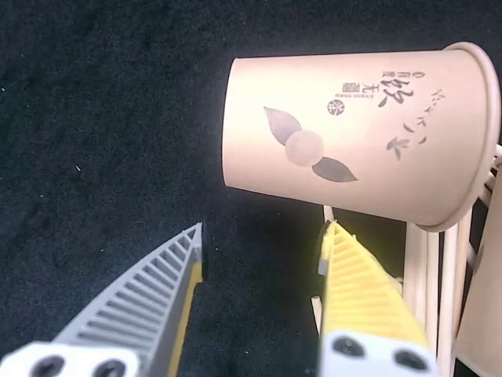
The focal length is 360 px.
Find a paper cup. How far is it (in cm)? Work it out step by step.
Pixel: (354, 133)
Opposite edges: (361, 53), (361, 212)
Span in the image = 212 - 53 = 159 px
Real span ≈ 5.6 cm
Depth = focal length · real span / span in the image = 360 · 5.6 / 159 = 12.7 cm
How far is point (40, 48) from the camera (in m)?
0.18
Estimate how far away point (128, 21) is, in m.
0.18
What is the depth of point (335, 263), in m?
0.11
